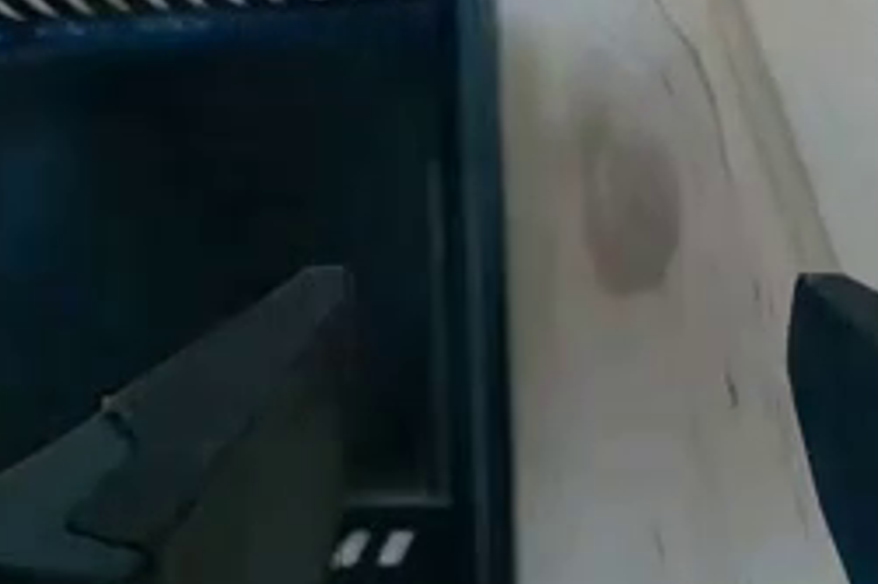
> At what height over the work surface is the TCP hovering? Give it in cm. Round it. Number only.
8
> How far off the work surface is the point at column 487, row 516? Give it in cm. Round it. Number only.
6
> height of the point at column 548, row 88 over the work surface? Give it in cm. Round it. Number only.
0
